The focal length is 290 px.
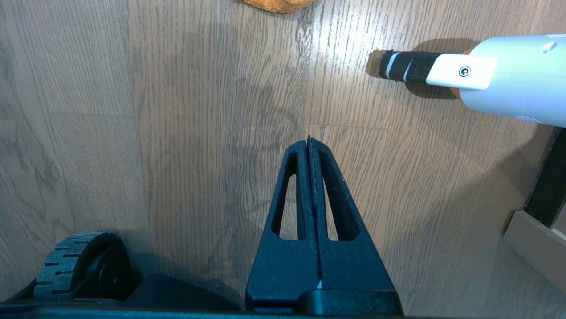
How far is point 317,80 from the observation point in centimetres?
40.4

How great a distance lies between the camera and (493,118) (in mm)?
430

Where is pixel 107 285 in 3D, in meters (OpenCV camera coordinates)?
(-0.277, 0.198, 0.444)

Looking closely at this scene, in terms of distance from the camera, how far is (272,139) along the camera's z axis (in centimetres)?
43.3

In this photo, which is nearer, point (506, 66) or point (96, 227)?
point (506, 66)

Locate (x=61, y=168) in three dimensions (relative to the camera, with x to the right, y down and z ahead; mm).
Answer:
(-357, 15, 454)

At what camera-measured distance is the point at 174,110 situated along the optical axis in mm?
419

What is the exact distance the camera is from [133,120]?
42.5 cm

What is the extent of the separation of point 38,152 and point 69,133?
67 millimetres

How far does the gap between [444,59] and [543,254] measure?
36.3 cm

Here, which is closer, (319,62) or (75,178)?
(319,62)

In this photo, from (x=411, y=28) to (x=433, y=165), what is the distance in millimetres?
208

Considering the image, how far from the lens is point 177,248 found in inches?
19.84

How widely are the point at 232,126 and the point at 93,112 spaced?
0.684ft

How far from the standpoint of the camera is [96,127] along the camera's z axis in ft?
1.410

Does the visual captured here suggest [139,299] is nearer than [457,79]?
No

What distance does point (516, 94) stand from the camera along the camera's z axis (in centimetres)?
24.9
